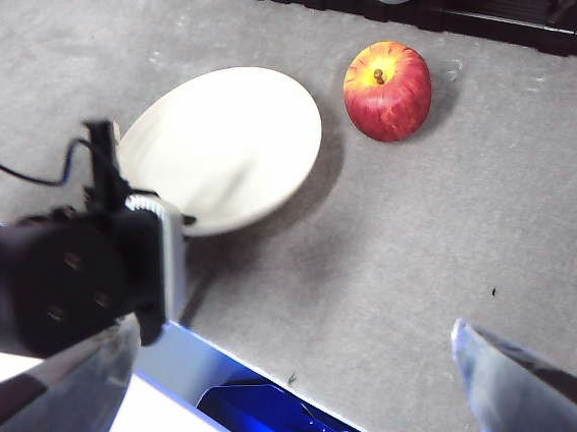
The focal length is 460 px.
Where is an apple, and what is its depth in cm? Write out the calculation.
Position in the image: (387, 91)
Opposite edges: (387, 41), (387, 142)
Size in the image = 142 - 41 = 101 px
Actual size ~ 7.6 cm
Depth = focal length * actual size / size in the image = 460 * 7.6 / 101 = 34.6 cm
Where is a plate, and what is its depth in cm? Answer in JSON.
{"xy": [229, 142], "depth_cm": 45.5}
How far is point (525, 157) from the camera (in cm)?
36.1
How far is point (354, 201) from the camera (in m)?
0.392
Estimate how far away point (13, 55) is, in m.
0.612
